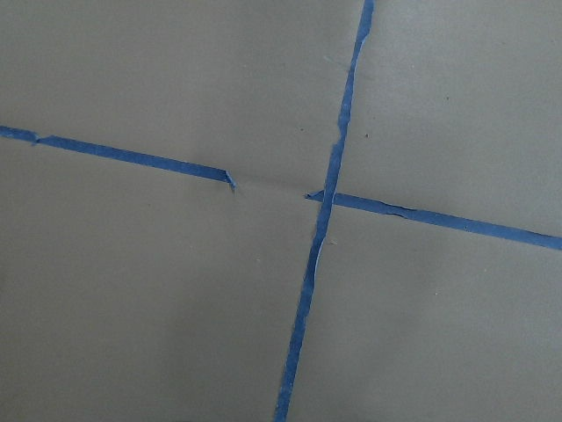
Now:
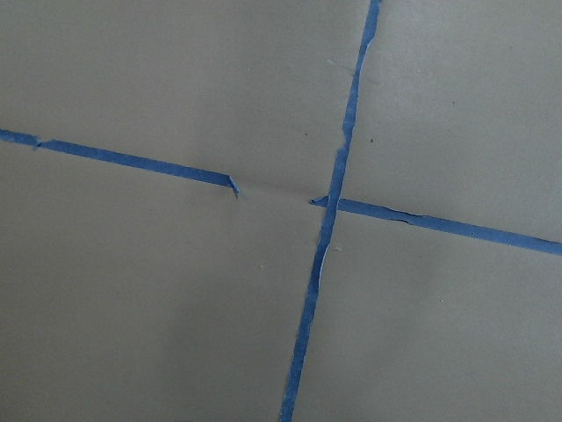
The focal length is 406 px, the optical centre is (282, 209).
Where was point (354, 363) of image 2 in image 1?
[349, 355]
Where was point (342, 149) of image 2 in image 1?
[338, 144]
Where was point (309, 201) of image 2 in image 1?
[305, 196]
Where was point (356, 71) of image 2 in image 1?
[351, 67]
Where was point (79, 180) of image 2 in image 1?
[77, 176]
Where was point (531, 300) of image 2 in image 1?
[524, 292]
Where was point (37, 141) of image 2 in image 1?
[36, 137]
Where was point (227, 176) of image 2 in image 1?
[224, 171]
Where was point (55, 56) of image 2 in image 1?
[54, 53]
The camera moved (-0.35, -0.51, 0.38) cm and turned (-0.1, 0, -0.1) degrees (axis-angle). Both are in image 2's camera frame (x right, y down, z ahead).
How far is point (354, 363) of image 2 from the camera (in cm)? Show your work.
In image 1: (349, 355)
Lens distortion: small
With the camera's turn undone = (349, 355) rotated by (0.1, 0, 0.1) degrees = (349, 354)
Disparity in y = 354 - 363 = -9 px, too small to triangulate
Depth by eye: about 32.6 cm
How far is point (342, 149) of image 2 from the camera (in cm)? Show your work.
In image 1: (338, 144)
Lens distortion: small
With the camera's turn undone = (338, 144) rotated by (0.1, 0, 0.1) degrees = (338, 143)
Disparity in y = 143 - 149 = -6 px, too small to triangulate
Depth by eye: about 34.1 cm
